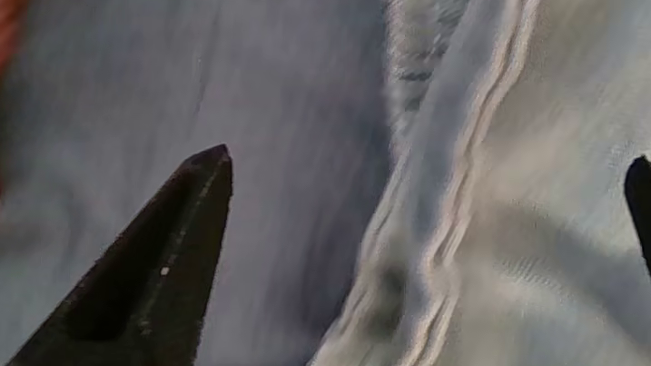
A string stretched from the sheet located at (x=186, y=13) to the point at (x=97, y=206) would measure 69 millimeters.
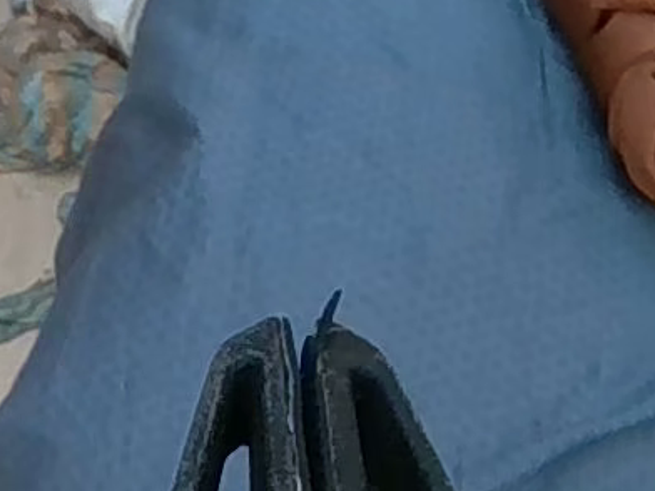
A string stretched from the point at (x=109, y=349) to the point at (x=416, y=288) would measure 113 millimeters.
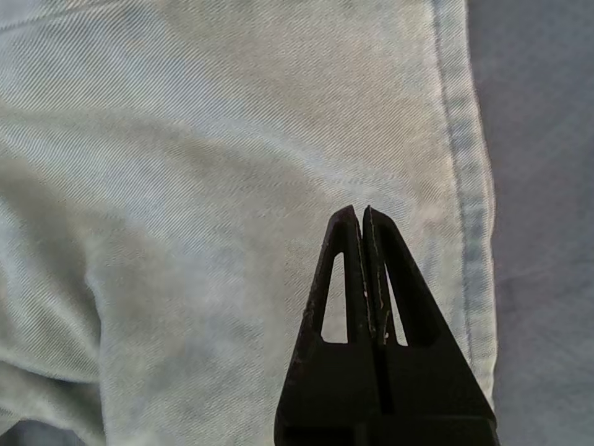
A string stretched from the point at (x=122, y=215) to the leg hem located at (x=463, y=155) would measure 183 millimeters.
